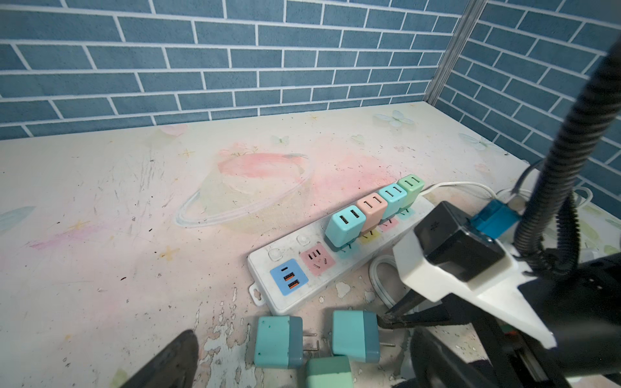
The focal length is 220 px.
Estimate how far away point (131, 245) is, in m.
0.295
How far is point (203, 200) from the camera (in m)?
0.359
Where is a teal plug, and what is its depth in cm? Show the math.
Pixel: (279, 352)
Endpoints: (256, 342), (302, 342)
Apparent size = 302 - 256 = 46 px
Real size: about 4.6 cm
Depth = focal length * real size / apparent size = 220 * 4.6 / 46 = 22.0 cm
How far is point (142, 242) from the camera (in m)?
0.300
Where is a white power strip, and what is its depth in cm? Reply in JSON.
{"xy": [326, 264], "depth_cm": 27.2}
